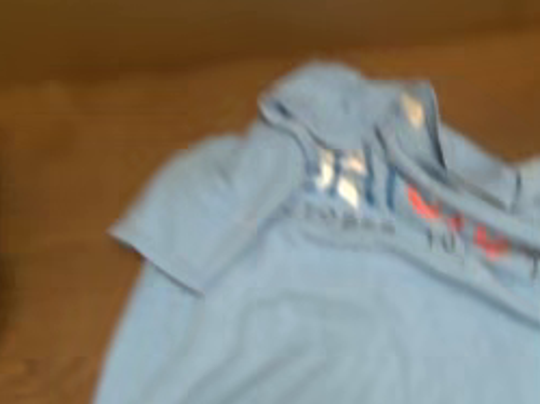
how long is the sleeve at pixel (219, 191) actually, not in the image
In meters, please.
0.148 m or so.

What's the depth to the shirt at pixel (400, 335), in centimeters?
About 55.0 cm.

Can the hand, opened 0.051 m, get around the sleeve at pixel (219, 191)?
no

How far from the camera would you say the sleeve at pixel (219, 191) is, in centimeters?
59.9 cm.

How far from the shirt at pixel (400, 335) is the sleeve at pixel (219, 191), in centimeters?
~19.2 cm

